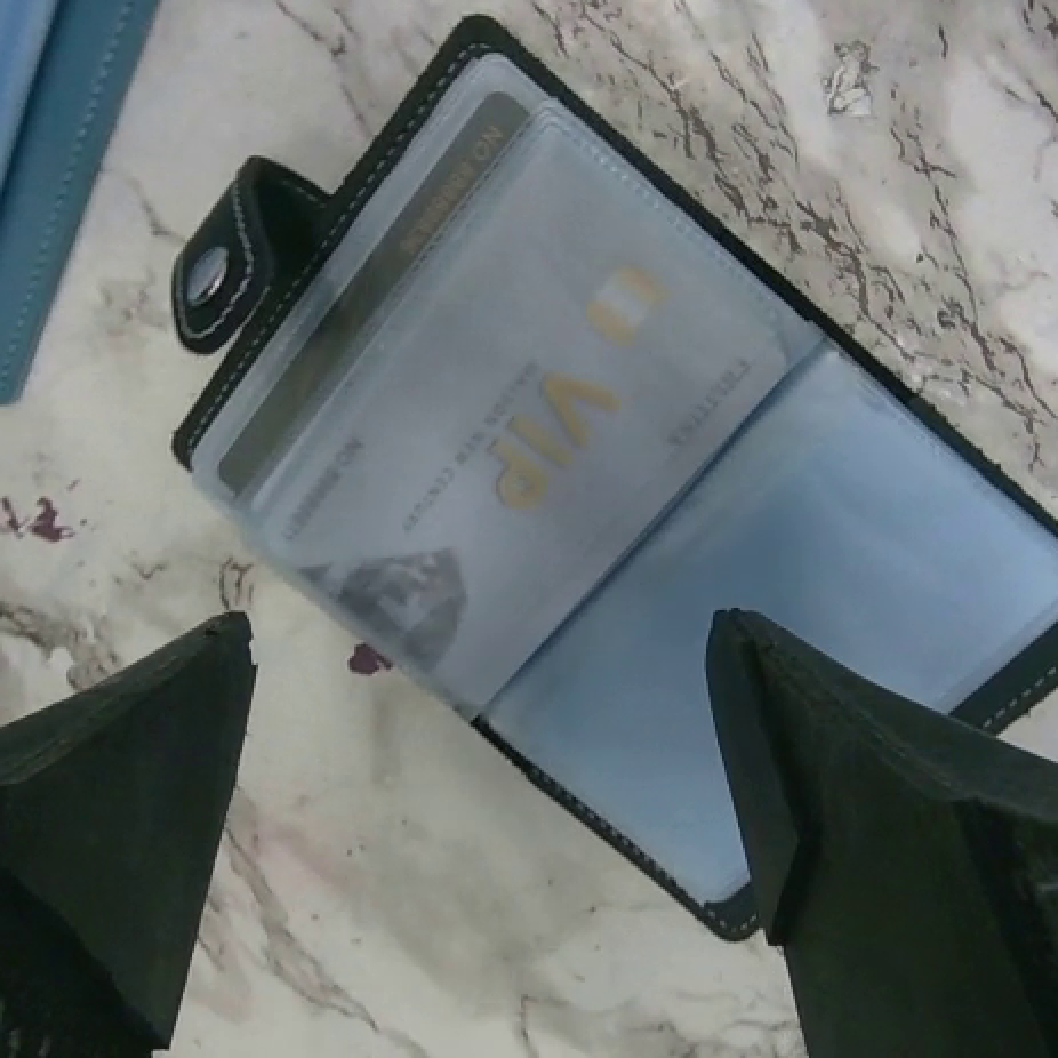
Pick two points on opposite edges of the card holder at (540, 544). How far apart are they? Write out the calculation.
Actual size ≈ 9.9 cm
Opposite edges: (430, 687), (787, 283)
Size in the image = √((787 − 430)² + (687 − 283)²) = 539 px
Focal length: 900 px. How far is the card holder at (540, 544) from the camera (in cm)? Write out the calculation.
Depth = focal length × actual size ÷ size in the image = 900 × 9.9 ÷ 539 = 16.5 cm
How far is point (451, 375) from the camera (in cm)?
15.4
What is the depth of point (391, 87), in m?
0.162
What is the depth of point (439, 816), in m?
0.199
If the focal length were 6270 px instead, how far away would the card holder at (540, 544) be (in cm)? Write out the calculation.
Depth = focal length × actual size ÷ size in the image = 6270 × 9.9 ÷ 539 = 115.2 cm
